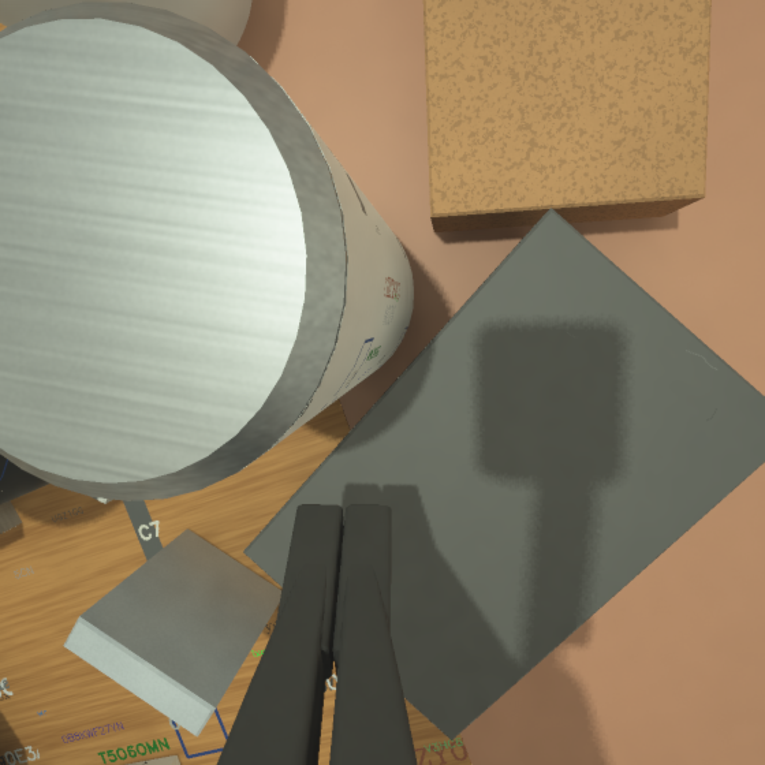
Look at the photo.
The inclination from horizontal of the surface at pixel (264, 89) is 45 degrees.
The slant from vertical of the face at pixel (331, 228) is 45 degrees.
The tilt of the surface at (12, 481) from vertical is 1 degree.
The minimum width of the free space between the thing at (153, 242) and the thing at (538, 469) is 0.7 cm.
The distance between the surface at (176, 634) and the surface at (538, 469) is 11.9 cm.
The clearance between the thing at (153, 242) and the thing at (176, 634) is 7.4 cm.
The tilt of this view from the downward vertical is 11 degrees.
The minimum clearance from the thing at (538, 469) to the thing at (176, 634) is 3.1 cm.
